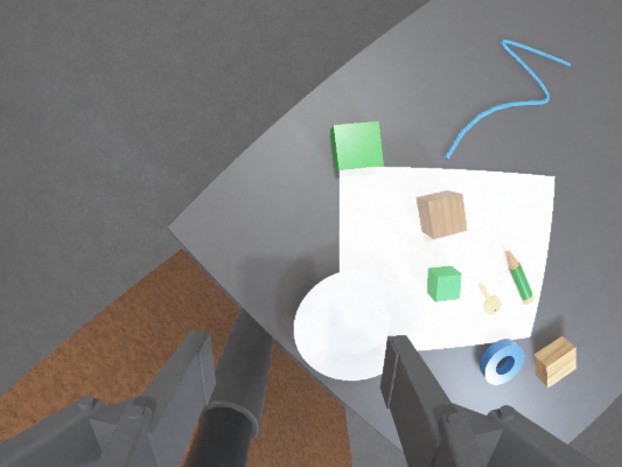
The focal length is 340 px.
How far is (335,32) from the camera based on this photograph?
2.985 feet

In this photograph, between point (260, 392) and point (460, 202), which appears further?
point (260, 392)

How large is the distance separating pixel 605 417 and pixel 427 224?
2.25 m

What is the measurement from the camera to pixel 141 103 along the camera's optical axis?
0.94 metres

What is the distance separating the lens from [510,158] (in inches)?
13.96

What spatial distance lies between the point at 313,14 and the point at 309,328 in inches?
36.92

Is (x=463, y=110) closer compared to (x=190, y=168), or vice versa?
(x=463, y=110)

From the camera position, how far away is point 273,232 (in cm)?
37.0

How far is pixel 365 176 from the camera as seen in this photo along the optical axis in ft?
1.17

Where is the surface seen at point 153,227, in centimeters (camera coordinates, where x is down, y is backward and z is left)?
(-2.3, -102.8, 51.5)

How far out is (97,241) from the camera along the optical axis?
103.4 cm

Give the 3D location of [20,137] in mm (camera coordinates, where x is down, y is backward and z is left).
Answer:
(-387, -940, 1125)

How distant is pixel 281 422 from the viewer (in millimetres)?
798

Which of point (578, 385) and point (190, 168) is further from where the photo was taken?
point (190, 168)

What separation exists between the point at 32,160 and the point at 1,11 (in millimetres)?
784

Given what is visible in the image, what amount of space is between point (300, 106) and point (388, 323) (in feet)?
0.87

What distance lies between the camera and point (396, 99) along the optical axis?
34.1 centimetres
